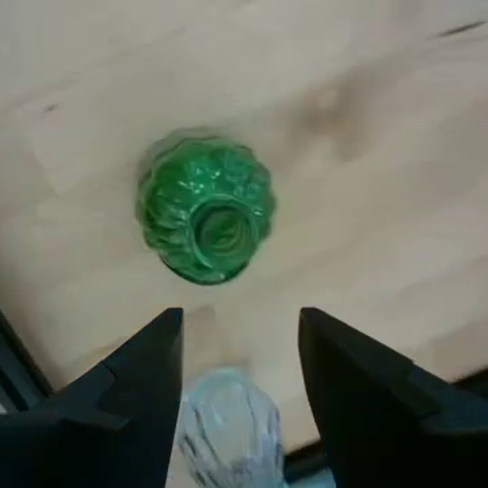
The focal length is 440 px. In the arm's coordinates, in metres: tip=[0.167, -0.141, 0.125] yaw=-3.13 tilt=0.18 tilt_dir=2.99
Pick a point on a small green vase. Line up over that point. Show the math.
Small green vase: at (208, 224)
Spot straight below the gripper: (190, 226)
Gap right in the image ≈ 0.007 m
Gap up in the image ≈ 0.001 m
Image right, in the arm's axes = (cos(yaw), sin(yaw)) = (cos(-3.13), sin(-3.13)) = (-1.000, -0.012)
Image up, in the arm's axes = (-sin(yaw), cos(yaw)) = (0.012, -1.000)
Move = gap right × image right + gap up × image up = 0.007 × (-1.000, -0.012) + 0.001 × (0.012, -1.000) = (-0.007, -0.001) m
New position = tip + move = (0.167, -0.141) + (-0.007, -0.001) = (0.160, -0.142) m
Distance to move = √((-0.007)² + (-0.001)²) = 0.007 m
Lined up before the move (within 0.02 m)? 0.007 < 0.02, so yes
